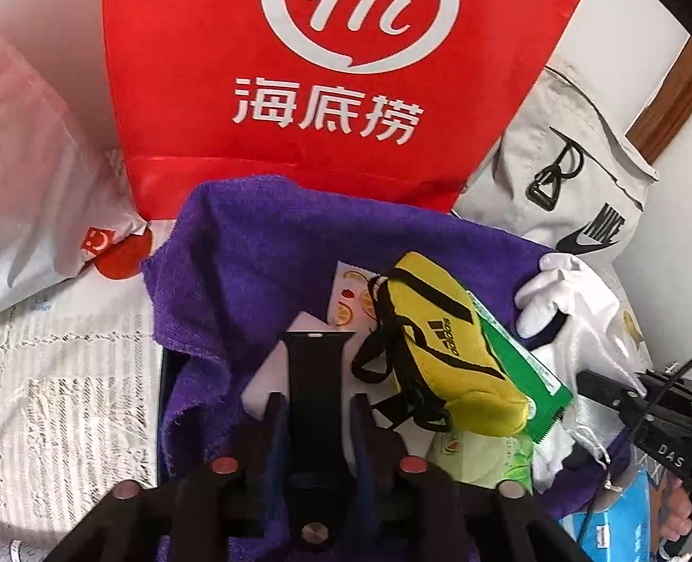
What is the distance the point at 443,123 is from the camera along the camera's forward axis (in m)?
0.167

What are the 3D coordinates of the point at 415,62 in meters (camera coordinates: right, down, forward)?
(0.036, -0.108, 0.132)

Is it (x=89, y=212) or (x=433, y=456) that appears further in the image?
(x=89, y=212)

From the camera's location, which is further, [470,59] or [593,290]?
[593,290]

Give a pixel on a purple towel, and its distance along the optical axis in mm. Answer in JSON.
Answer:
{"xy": [238, 249], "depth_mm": 182}

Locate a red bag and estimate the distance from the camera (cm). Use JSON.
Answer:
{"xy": [270, 84], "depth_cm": 13.3}

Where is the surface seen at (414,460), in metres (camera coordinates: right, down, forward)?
(0.019, 0.047, 0.076)

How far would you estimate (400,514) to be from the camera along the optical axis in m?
0.061

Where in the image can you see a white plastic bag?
(3,164)

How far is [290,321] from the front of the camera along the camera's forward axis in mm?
174

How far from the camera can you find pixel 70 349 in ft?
0.421

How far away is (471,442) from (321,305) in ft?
0.357

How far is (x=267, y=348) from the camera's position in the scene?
6.37 inches

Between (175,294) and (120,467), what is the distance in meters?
0.091

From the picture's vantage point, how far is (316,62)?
0.127 meters

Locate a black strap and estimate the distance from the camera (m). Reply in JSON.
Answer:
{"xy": [315, 377], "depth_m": 0.125}

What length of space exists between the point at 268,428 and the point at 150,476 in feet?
0.277

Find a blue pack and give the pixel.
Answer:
(616, 536)

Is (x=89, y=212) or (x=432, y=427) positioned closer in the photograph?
(x=432, y=427)

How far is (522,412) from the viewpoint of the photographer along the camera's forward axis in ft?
0.366

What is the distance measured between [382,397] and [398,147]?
0.136m

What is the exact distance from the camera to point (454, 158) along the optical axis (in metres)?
0.191
